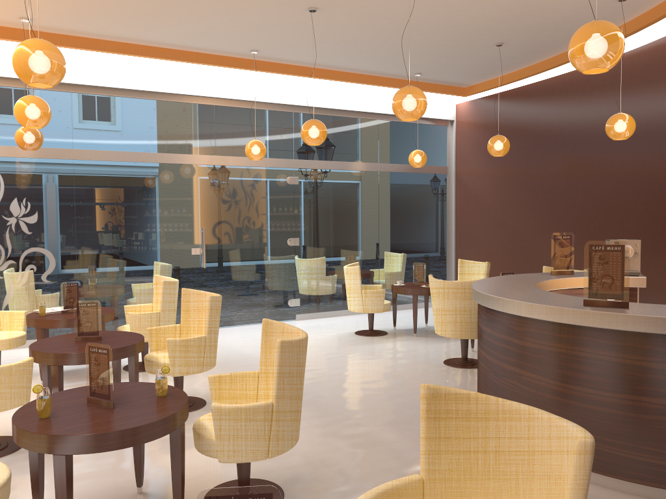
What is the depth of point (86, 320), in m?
4.73
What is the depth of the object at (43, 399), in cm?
289.4
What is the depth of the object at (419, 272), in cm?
853.0
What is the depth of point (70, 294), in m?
6.22
